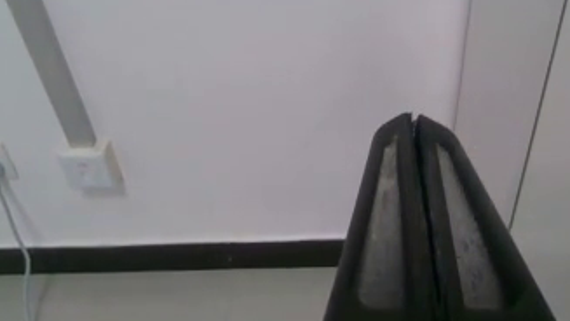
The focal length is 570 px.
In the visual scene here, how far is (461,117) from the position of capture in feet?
2.825

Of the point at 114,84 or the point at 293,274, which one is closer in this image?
the point at 114,84

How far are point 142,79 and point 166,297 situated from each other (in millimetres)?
460

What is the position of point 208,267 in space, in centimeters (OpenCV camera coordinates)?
(-15.3, 21.7, 117.6)

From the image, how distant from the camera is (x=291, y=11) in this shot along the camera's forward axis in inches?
32.00

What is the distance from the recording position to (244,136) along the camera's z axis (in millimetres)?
968

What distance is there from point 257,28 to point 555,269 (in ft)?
1.745

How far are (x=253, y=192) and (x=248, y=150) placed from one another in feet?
0.323

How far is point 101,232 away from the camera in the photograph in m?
1.143

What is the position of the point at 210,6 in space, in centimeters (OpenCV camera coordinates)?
(-10.4, -21.7, 81.6)

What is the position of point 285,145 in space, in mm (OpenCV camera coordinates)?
(1, -25, 976)

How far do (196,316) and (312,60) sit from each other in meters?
0.554

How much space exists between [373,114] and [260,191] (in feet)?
0.869

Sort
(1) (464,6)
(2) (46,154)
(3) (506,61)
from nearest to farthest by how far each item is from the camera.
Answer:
(3) (506,61), (1) (464,6), (2) (46,154)

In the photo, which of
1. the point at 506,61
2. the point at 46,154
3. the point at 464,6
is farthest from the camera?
the point at 46,154

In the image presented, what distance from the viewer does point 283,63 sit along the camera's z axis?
0.869 metres

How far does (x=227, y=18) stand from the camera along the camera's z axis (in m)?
0.826

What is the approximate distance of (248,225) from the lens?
1.113 metres

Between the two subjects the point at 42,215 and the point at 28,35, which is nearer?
the point at 28,35

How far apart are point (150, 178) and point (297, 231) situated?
0.291 metres

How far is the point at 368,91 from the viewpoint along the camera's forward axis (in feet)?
2.927

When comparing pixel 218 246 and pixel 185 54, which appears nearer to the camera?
pixel 185 54

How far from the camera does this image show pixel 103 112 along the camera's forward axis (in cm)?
94.7
